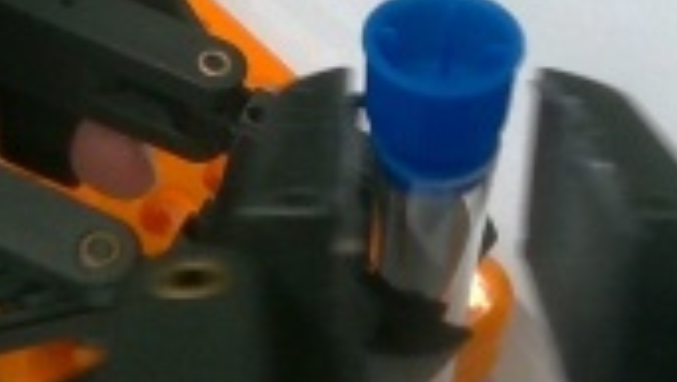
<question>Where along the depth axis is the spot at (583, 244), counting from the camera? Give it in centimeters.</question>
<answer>I'd estimate 8.3 cm.</answer>
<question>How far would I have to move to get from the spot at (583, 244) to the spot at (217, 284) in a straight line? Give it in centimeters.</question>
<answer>3.6 cm or so.</answer>
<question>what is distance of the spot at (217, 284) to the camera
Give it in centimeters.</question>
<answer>6.9 cm from the camera.</answer>
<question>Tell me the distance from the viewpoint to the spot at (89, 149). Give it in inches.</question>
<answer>Close to 6.4 in.</answer>
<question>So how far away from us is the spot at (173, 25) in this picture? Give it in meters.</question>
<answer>Roughly 0.132 m from the viewpoint.</answer>
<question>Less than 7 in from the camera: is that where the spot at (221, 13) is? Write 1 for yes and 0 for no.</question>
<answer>0</answer>
